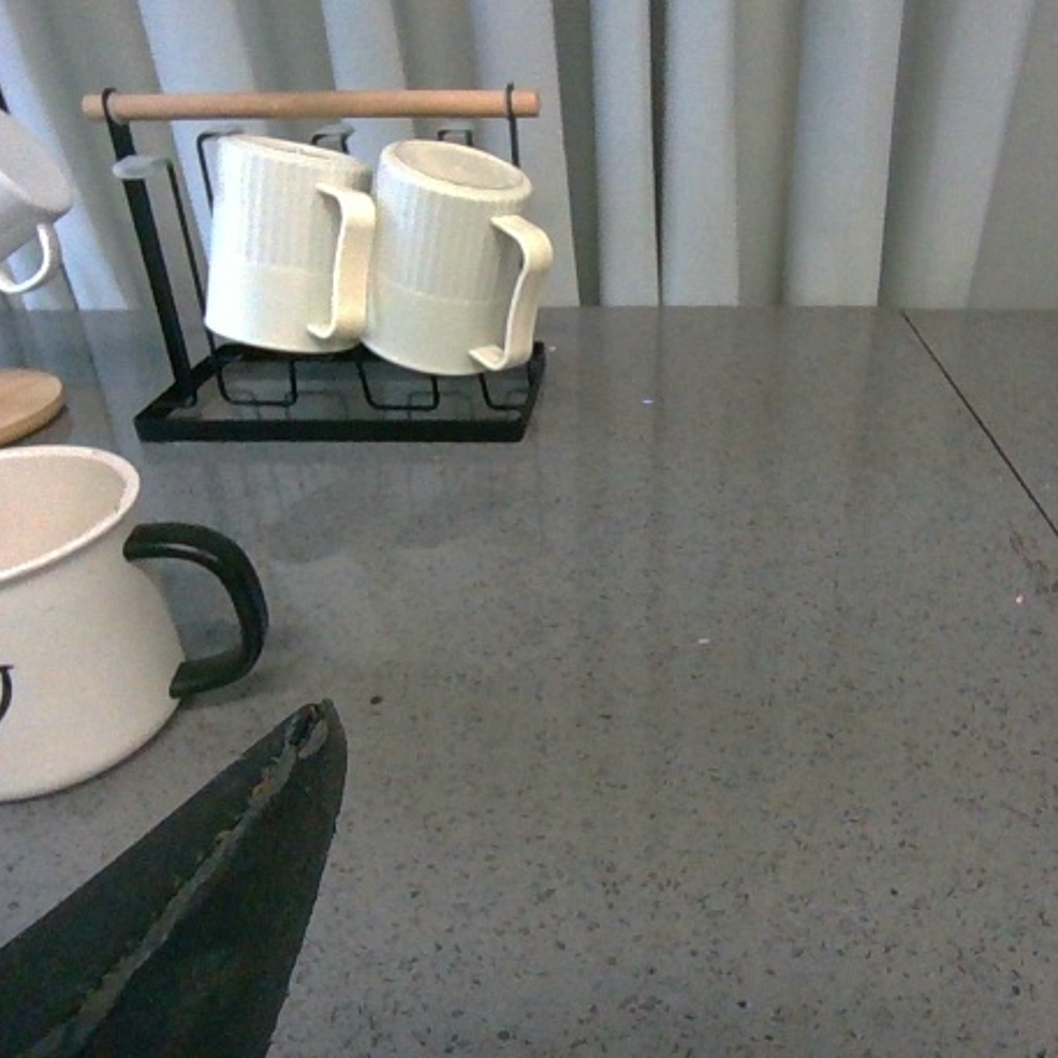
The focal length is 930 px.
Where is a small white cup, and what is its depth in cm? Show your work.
Position in the image: (292, 211)
Opposite edges: (280, 351), (299, 143)
Apparent size = √((299 − 280)² + (351 − 143)²) = 209 px
True size ≈ 10.0 cm
Distance from the camera = focal length × true size ÷ apparent size = 930 × 10.0 ÷ 209 = 44.5 cm
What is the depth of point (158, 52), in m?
0.639
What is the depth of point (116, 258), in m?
0.718
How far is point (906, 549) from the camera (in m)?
0.410
